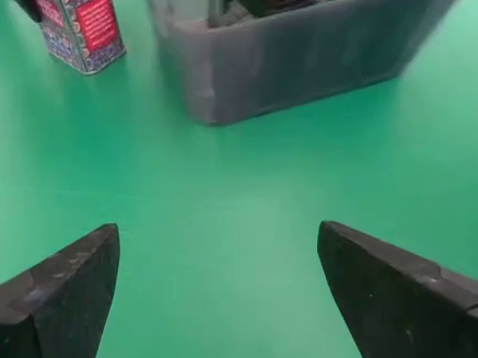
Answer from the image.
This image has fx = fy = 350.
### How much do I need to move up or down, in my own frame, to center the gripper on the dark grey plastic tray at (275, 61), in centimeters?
4.8 cm up.

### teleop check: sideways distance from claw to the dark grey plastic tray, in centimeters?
4.3 cm to the right.

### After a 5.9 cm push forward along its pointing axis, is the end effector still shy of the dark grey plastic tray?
Yes.

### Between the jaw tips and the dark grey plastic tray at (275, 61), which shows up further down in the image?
The jaw tips.

